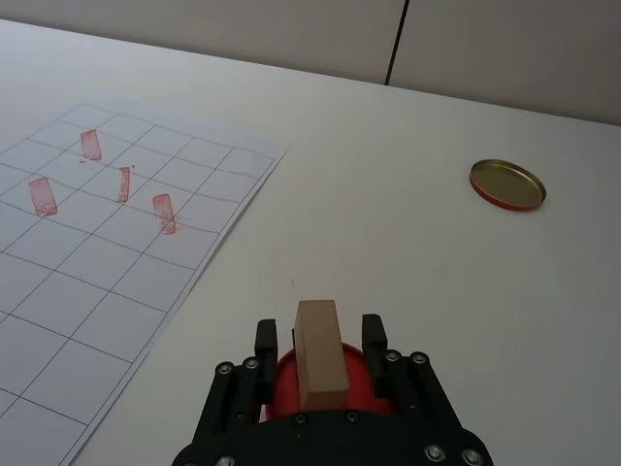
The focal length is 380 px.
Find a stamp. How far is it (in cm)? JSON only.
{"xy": [322, 353], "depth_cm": 15.4}
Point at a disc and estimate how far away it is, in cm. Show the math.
Pixel: (506, 183)
Edges: (471, 168), (542, 203)
Size in the image = √((542 - 471)² + (203 - 168)²) = 79 px
True size ≈ 7.2 cm
Depth = focal length · true size / size in the image = 380 · 7.2 / 79 = 34.6 cm
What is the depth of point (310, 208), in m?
0.319
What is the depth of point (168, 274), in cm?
26.3
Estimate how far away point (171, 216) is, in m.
0.293
